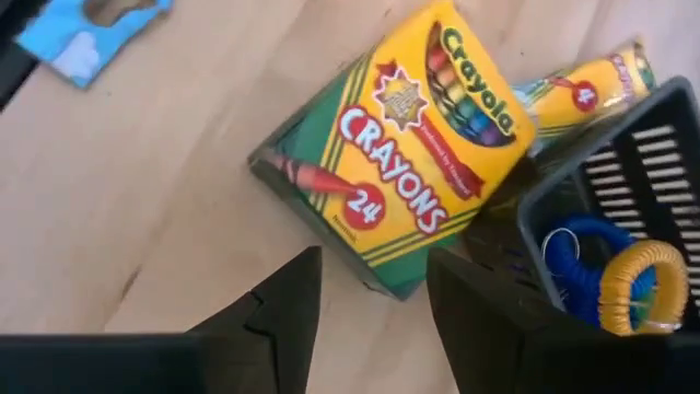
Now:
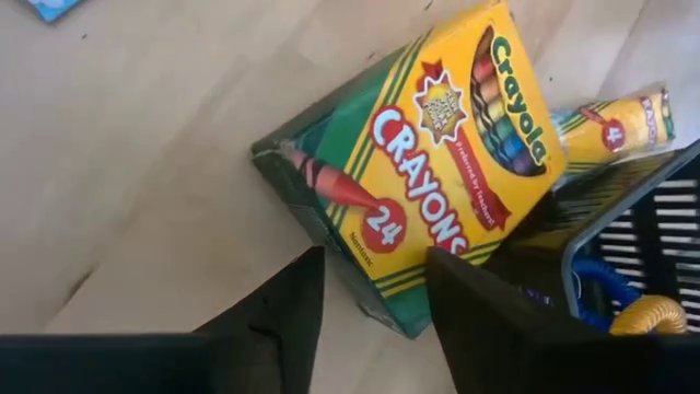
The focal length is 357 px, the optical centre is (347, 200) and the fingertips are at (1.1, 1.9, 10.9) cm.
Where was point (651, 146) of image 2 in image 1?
[628, 99]
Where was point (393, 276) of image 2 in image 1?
[378, 248]
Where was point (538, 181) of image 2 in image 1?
[509, 149]
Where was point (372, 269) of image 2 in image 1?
[357, 244]
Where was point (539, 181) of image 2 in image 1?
[510, 149]
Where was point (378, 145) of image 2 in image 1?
[348, 139]
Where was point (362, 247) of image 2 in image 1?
[345, 227]
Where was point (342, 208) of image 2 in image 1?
[323, 196]
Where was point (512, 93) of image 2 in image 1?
[470, 75]
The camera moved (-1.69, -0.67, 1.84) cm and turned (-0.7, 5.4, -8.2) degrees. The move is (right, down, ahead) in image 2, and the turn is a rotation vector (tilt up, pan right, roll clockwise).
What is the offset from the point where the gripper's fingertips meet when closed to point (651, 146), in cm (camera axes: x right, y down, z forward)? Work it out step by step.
Same point in image 1: (628, 99)
Lens distortion: small
With the camera's turn undone = (628, 99) rotated by (0.7, -5.4, 8.2) degrees = (589, 137)
Disparity in x = 589 − 651 = -62 px
Pixels from centre = 589 − 347 = 242 px
Depth = (focal length × move right − pixels from centre × move ahead) / disparity = (357 × (-1.69) − 242 × 1.84) / (-62) = (-603.33 − 445.28) / (-62) = -1048.61 / (-62) = 16.9 cm
Right of the camera ≈ 14.6 cm
Down from the camera ≈ -2.6 cm
From the fingertips = (right, down, depth) − fingertips = (14.6, -2.6, 16.9) − (1.1, 1.9, 10.9) = (13.5, -4.5, 6.0) cm
If I closed now, would that point be between the fingertips? no
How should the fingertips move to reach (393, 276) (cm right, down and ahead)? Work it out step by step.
Same point in image 1: (378, 248)
Lens distortion: small
With the camera's turn undone = (378, 248) rotated by (0.7, -5.4, 8.2) degrees = (338, 245)
Disparity in x = 338 − 393 = -55 px
Pixels from centre = 338 − 347 = -9 px
Depth = (focal length × move right − pixels from centre × move ahead) / disparity = (357 × (-1.69) − (-9) × 1.84) / (-55) = (-603.33 − (-16.56)) / (-55) = -586.77 / (-55) = 10.7 cm
Right of the camera = (x − centre x) × depth / focal length = (393 − 347) × 10.7 / 357 = 1.4 cm
Down from the camera = (y − centre y) × depth / focal length = (276 − 200) × 10.7 / 357 = 2.3 cm
From the fingertips = (right, down, depth) − fingertips = (1.4, 2.3, 10.7) − (1.1, 1.9, 10.9) = (0.3, 0.4, -0.2) cm
If I closed now, would that point be between the fingertips? yes
